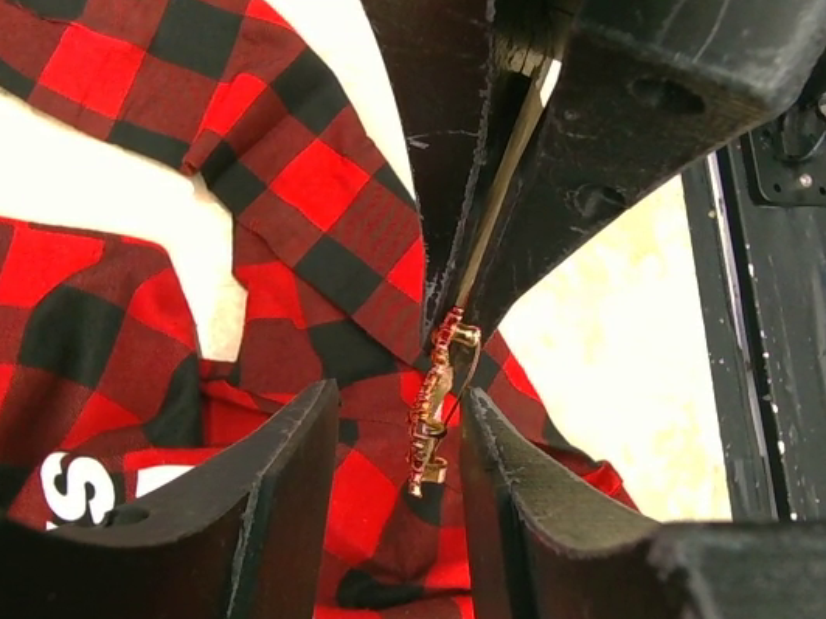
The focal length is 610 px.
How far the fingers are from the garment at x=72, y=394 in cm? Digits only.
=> 18.5
